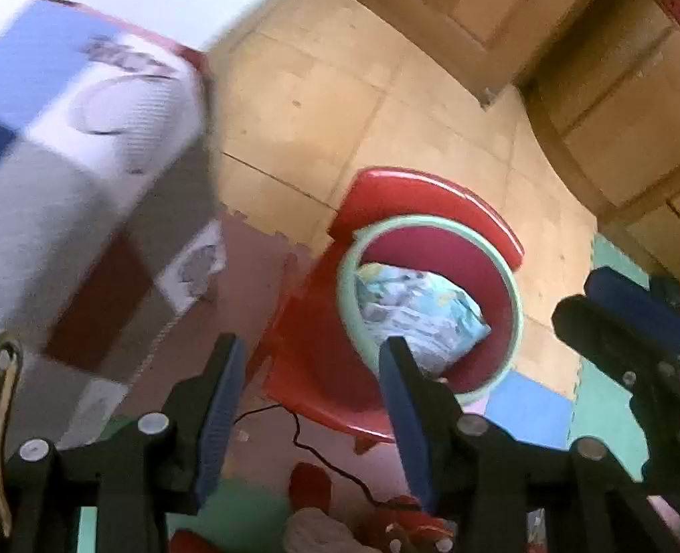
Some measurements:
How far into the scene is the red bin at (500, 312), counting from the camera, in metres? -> 0.523 m
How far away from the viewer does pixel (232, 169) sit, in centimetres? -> 98.3 cm
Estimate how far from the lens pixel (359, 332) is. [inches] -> 16.2 in
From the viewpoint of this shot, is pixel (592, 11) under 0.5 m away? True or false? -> False
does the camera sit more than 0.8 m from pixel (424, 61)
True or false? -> True
